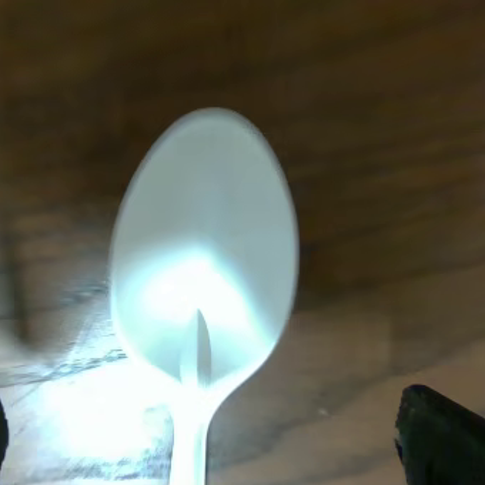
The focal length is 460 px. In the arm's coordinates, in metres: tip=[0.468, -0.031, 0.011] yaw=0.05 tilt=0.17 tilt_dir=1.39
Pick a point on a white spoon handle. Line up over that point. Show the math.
White spoon handle: at (189, 447)
Going straight down, the gripper lands at: (190, 394)
Offset right in the image ≈ 0.000 m
Offset up in the image ≈ -0.022 m
Image right, in the arm's axes = (cos(yaw), sin(yaw)) = (cos(0.05), sin(0.05)) = (0.999, 0.050)
Image up, in the arm's axes = (-sin(yaw), cos(yaw)) = (-0.050, 0.999)
Move = offset right × image right + offset up × image up = 0.000 × (0.999, 0.050) + (-0.022) × (-0.050, 0.999) = (0.001, -0.022) m
New position = tip + move = (0.468, -0.031) + (0.001, -0.022) = (0.469, -0.053) m
Distance to move = √(0.001² + (-0.022)²) = 0.022 m
Lined up before the move (within 0.02 m)? 0.022 ≥ 0.02, so no
